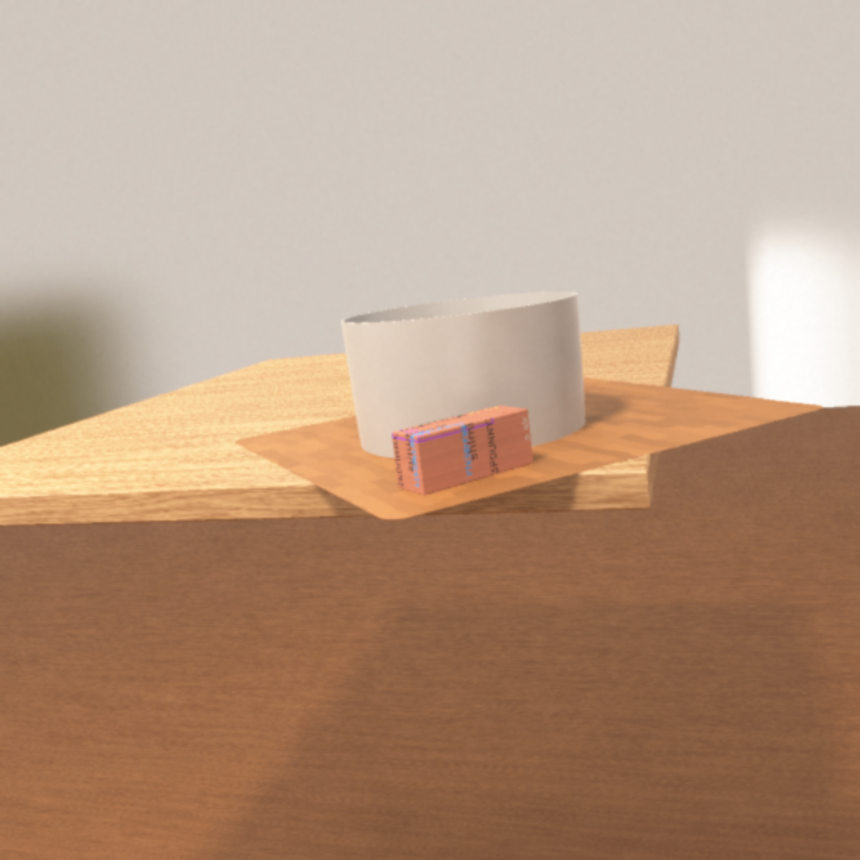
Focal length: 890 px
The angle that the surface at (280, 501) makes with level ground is 90°.
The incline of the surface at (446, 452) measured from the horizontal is 90°.
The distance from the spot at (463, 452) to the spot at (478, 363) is 99 millimetres.
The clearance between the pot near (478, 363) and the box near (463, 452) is 19 millimetres.
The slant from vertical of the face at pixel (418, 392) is 1°.
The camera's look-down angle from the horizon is 11°.
